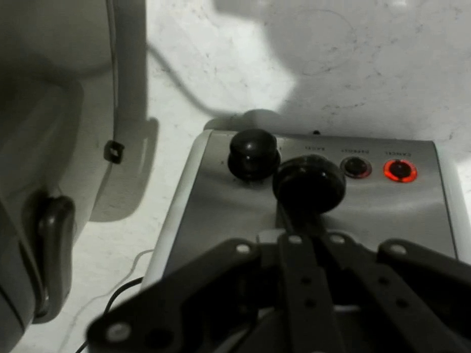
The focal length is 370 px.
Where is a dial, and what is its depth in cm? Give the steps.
Position in the image: (254, 152)
Edges: (228, 155), (280, 155)
Span in pixels = 280 − 228 = 52 px
Physical span ≈ 2.8 cm
Distance = focal length × physical span ÷ span in pixels = 370 × 2.8 ÷ 52 = 19.9 cm
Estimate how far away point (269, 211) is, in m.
0.192
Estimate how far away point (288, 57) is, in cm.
21.3
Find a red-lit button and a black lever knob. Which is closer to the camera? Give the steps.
Red-lit button: at (399, 171), depth ≈ 19.5 cm
Black lever knob: at (310, 184), depth ≈ 16.4 cm
Compare the depths: 16.4 < 19.5
Answer: black lever knob
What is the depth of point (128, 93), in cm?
26.0
